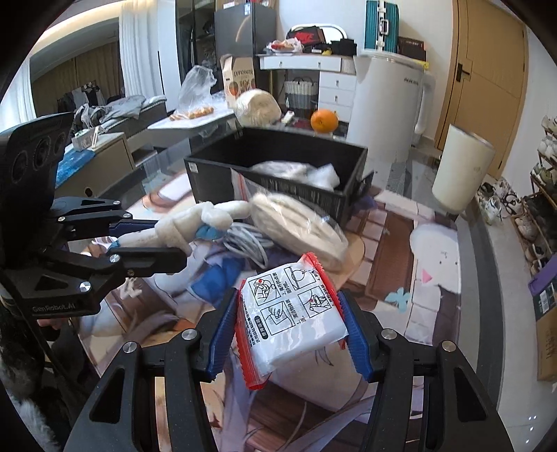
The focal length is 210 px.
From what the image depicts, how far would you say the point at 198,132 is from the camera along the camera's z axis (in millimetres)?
876

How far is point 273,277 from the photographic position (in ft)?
0.37

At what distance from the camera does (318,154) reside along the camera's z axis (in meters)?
0.26

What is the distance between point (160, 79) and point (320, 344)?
3.87 m

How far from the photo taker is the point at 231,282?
0.18 m

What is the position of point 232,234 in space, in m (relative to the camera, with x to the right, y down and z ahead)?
(-0.050, -0.006, 0.188)

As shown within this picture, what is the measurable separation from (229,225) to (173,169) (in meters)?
0.32

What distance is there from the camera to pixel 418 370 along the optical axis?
0.06 m

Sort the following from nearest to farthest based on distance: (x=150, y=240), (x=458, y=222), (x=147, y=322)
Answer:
(x=150, y=240)
(x=147, y=322)
(x=458, y=222)

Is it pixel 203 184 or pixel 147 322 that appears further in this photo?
pixel 203 184

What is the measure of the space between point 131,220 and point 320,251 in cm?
14.7

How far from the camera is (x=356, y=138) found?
389 millimetres

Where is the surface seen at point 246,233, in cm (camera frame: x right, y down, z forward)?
(-3.6, -0.7, 18.1)

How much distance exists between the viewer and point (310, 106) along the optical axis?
5.955ft

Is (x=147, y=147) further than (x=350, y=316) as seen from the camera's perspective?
Yes

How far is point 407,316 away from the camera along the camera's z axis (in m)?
0.16

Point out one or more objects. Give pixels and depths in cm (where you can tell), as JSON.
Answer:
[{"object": "black box", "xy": [279, 174]}, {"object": "printed mat", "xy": [383, 264], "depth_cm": 20.1}, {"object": "cream cylinder", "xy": [460, 174], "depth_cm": 22.1}, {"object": "white appliance", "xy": [386, 101], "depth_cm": 29.5}, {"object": "bagged cream cloth roll", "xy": [296, 226], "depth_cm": 16.0}]

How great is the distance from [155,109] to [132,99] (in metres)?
0.39
